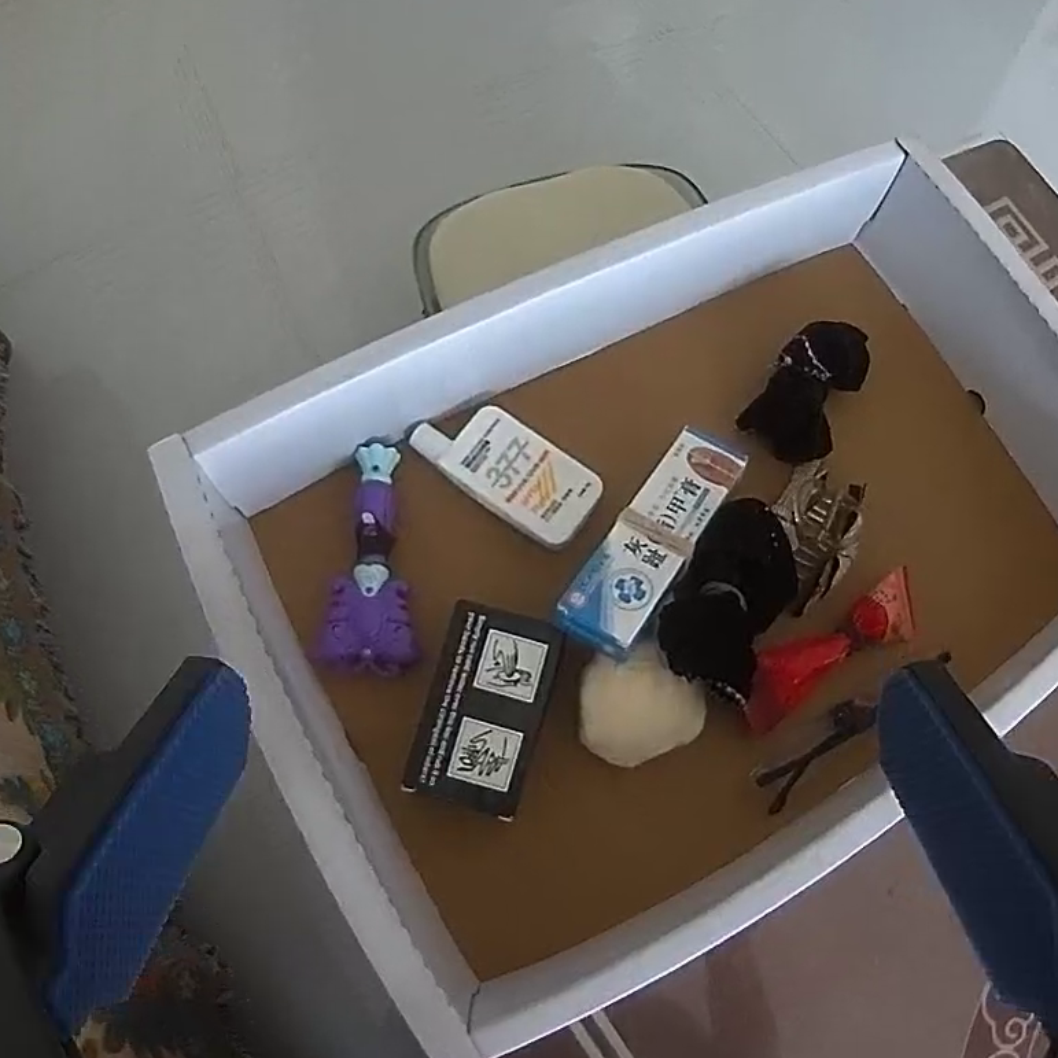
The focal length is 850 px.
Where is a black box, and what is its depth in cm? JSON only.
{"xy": [480, 721], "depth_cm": 39.7}
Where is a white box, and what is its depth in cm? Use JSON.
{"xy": [892, 201], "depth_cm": 51.9}
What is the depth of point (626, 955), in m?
0.304
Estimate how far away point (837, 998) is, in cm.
37.4
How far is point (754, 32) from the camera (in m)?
1.431
